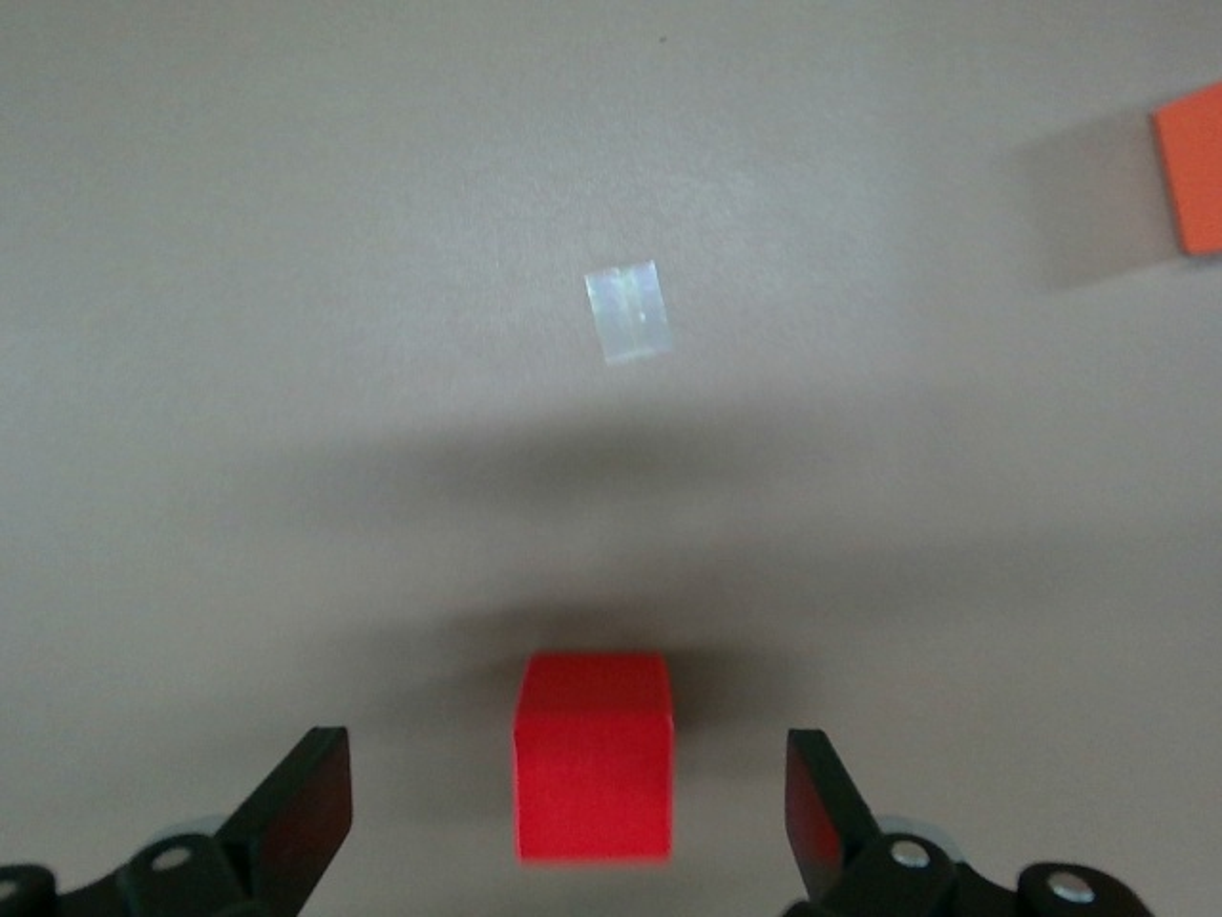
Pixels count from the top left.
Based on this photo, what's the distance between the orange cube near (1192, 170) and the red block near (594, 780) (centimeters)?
26.9
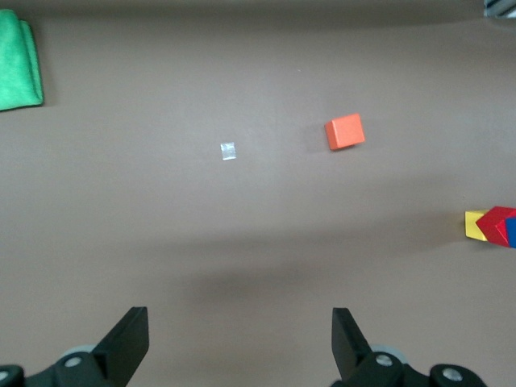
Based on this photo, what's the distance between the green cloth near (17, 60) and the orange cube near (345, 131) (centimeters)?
57.9
